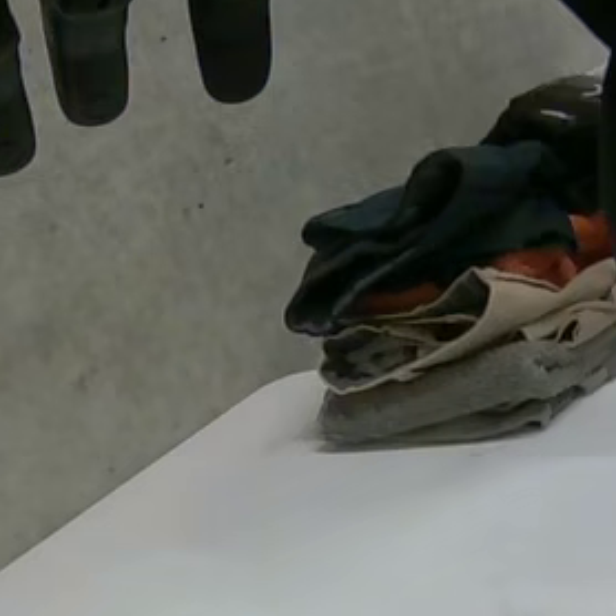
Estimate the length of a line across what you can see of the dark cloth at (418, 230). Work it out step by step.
Actual size: about 18.6 cm
Edge pixels: (306, 270), (552, 183)
Size in the image = sqrt((552 - 306)^2 + (270 - 183)^2) = 261 px
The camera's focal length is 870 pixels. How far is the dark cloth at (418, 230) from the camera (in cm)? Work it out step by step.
Distance from the camera = focal length * actual size / size in the image = 870 * 18.6 / 261 = 62.0 cm
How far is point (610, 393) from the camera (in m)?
0.583
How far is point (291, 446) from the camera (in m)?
0.740
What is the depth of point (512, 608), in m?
0.405
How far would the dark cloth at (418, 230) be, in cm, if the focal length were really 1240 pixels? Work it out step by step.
Distance from the camera = focal length * actual size / size in the image = 1240 * 18.6 / 261 = 88.4 cm
